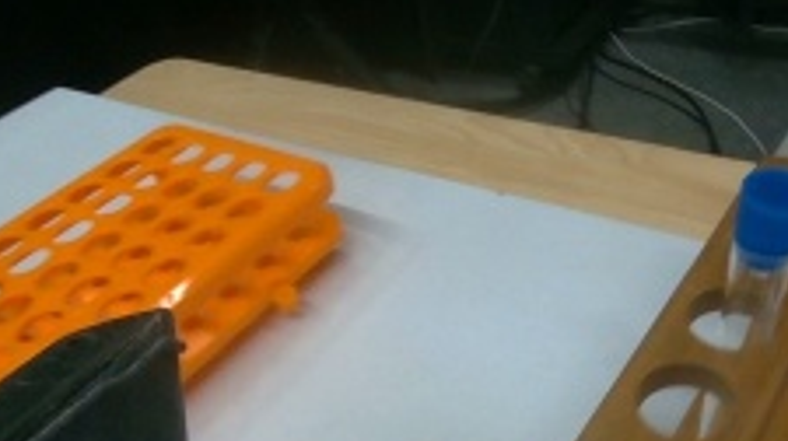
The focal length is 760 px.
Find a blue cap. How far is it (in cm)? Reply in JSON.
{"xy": [779, 190], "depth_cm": 16.3}
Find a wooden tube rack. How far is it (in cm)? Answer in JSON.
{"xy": [754, 432], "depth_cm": 16.8}
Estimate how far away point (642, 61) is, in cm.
181.4
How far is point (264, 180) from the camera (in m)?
0.35
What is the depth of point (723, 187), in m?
0.41
